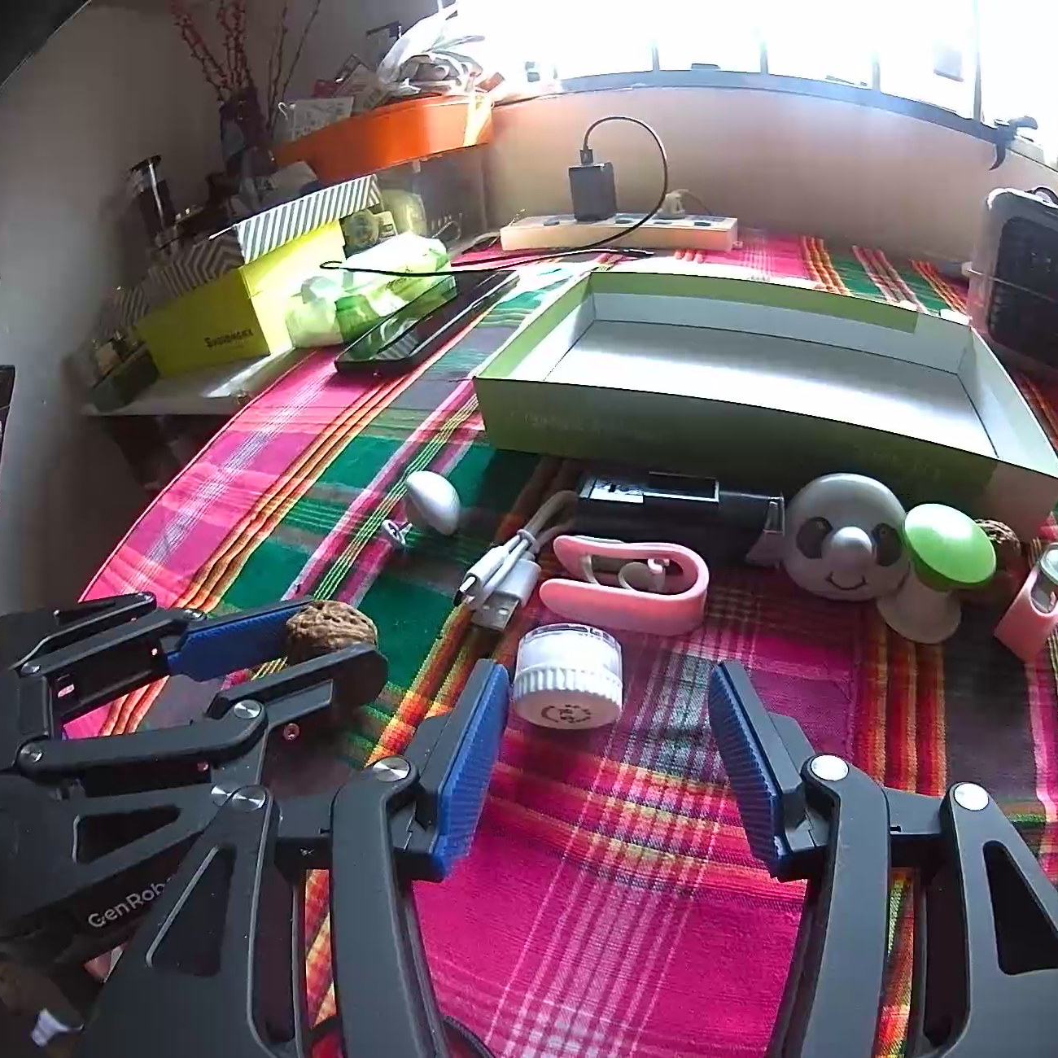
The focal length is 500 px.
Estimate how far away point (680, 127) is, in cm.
45.9
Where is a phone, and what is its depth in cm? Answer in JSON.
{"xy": [437, 313], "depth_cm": 34.0}
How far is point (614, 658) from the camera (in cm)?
12.0
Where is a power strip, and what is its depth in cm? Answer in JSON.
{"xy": [532, 233], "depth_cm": 46.7}
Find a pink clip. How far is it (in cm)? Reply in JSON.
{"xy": [668, 611], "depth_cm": 13.5}
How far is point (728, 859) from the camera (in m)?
0.101
